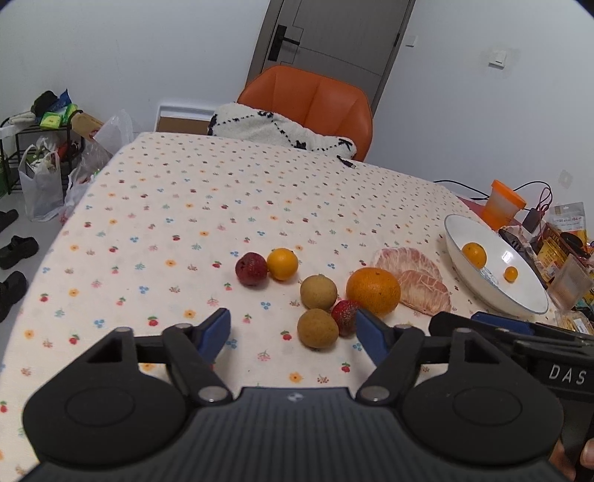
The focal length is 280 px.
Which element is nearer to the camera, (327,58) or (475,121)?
(475,121)

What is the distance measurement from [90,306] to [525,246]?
0.74 metres

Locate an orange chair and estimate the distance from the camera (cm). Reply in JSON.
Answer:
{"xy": [316, 100], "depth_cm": 89.1}

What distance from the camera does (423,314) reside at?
236mm

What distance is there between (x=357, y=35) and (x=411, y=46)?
35.3cm

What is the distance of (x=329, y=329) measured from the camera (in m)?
0.17

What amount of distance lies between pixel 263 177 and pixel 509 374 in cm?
35.4

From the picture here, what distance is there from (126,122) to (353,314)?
1.51 meters

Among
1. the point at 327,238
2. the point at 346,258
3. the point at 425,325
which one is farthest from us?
the point at 327,238

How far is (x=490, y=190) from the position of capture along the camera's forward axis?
93.6cm

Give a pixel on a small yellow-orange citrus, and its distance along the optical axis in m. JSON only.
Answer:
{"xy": [283, 263], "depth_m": 0.212}

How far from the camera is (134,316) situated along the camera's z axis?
0.15 metres

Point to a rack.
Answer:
[35, 129]

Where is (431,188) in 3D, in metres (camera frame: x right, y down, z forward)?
(0.322, -0.141, 0.587)

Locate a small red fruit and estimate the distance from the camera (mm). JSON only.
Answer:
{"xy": [345, 315], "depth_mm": 185}

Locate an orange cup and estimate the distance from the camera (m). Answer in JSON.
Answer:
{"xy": [501, 204], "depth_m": 0.498}

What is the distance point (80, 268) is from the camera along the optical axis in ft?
0.54

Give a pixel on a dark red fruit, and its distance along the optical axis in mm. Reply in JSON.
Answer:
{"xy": [251, 269], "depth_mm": 197}

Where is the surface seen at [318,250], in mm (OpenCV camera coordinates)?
(23, 3, 268)

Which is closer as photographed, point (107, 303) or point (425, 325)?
point (107, 303)

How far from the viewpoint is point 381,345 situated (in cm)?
11.0

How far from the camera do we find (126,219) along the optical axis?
222mm

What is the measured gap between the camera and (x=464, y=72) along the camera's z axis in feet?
3.18
